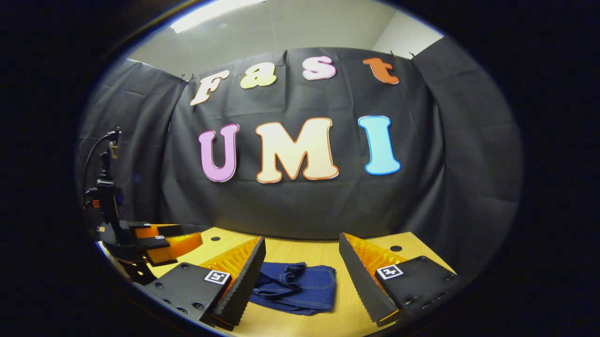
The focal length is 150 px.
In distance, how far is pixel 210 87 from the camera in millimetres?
650

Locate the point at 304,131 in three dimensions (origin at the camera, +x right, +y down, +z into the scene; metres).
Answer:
(0.016, -0.199, 0.617)

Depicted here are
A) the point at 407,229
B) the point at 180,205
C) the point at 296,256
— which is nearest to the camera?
the point at 296,256

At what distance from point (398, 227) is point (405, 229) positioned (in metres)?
0.06

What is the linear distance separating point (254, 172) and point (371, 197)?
1.725 ft

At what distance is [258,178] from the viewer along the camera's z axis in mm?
643

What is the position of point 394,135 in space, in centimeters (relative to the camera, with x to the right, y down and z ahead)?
(43.0, -18.8, 56.6)

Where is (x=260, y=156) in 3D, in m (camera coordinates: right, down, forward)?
(-0.179, -0.082, 0.644)

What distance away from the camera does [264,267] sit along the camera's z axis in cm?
39.7

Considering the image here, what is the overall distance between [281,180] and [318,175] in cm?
16.0

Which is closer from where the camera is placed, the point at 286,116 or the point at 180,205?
the point at 286,116

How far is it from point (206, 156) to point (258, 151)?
0.30 meters

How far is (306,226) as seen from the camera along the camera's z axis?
62.5 cm

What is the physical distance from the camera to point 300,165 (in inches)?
24.19

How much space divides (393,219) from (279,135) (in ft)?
2.28

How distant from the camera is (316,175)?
1.983 ft

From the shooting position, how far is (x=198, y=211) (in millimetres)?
736

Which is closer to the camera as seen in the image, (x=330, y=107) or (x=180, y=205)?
(x=330, y=107)

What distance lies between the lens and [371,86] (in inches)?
23.17

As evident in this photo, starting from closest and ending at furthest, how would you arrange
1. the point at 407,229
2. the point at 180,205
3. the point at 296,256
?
the point at 296,256, the point at 407,229, the point at 180,205

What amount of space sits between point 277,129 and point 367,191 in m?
0.49

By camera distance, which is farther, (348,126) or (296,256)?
(348,126)

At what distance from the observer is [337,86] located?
61.4 cm
